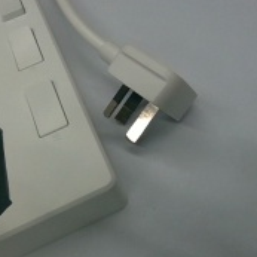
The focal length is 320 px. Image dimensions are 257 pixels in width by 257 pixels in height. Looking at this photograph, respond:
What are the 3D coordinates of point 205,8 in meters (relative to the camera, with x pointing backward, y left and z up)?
(-0.204, -0.049, 0.077)

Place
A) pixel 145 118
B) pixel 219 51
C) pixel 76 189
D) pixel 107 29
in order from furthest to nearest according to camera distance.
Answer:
pixel 107 29
pixel 219 51
pixel 145 118
pixel 76 189

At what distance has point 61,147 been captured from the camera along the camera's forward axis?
13.7 centimetres

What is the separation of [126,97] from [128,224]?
6.5 cm

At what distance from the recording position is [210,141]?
0.508 feet

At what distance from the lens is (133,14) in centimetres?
21.1

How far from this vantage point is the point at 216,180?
145 mm

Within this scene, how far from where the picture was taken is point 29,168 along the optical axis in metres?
0.13

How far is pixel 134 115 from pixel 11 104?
0.06 m

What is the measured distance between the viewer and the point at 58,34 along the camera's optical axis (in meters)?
0.21

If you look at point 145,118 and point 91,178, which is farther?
point 145,118

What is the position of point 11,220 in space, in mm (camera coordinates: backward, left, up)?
(-124, 45, -35)

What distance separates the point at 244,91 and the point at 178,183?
6.1 cm

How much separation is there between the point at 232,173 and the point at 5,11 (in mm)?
157

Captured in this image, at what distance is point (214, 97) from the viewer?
0.17 meters

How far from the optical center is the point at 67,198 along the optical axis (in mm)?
125

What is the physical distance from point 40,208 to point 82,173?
21 millimetres

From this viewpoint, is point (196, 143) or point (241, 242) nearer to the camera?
point (241, 242)

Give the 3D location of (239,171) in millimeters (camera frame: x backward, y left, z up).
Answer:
(-145, -50, -19)

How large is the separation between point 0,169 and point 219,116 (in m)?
0.11

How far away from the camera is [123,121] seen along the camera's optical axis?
6.46 inches

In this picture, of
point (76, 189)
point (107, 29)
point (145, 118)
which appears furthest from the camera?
point (107, 29)

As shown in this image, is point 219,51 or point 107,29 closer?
point 219,51
